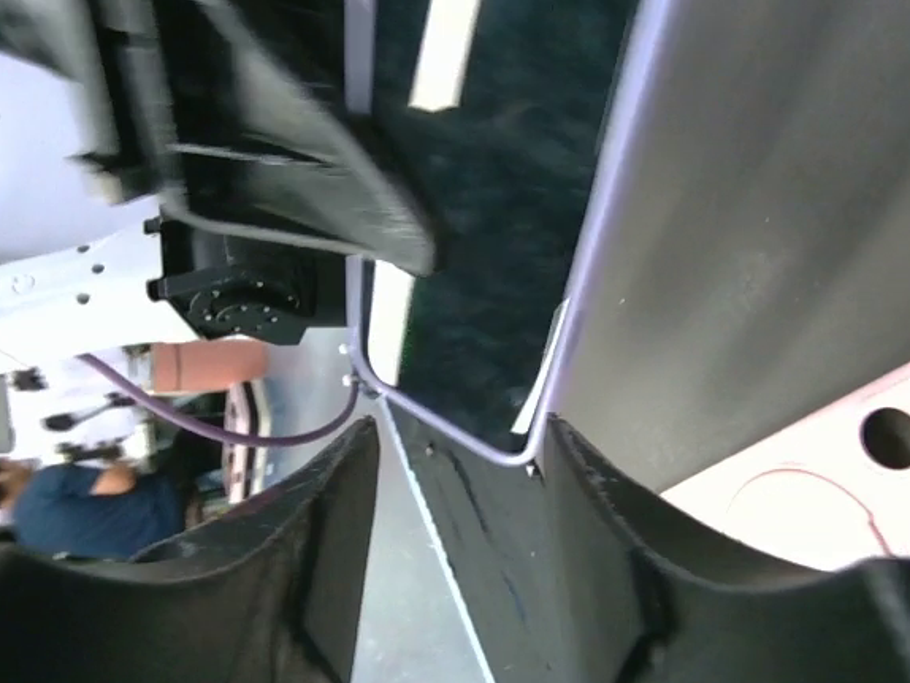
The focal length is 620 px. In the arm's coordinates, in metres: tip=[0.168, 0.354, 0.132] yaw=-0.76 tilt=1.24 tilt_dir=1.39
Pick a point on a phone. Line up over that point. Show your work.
Phone: pixel (877, 476)
Going straight down, the gripper lands at: (751, 415)
Offset right in the picture ≈ 0.046 m
Offset up in the picture ≈ -0.013 m
Picture right, in the arm's axes = (cos(yaw), sin(yaw)) = (cos(-0.76), sin(-0.76)) = (0.725, -0.689)
Picture up, in the arm's axes = (-sin(yaw), cos(yaw)) = (0.689, 0.725)
Move = offset right × picture right + offset up × picture up = 0.046 × (0.725, -0.689) + (-0.013) × (0.689, 0.725) = (0.024, -0.041) m
Target = tip + move = (0.168, 0.354) + (0.024, -0.041) = (0.192, 0.313) m
Length of the move = √(0.024² + (-0.041)²) = 0.048 m
Lined up to begin with (within 0.02 m)? 0.048 ≥ 0.02, so no
